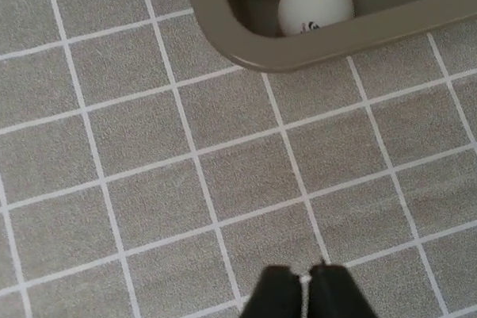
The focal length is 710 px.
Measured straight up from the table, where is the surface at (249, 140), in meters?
0.000m
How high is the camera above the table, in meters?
0.358m
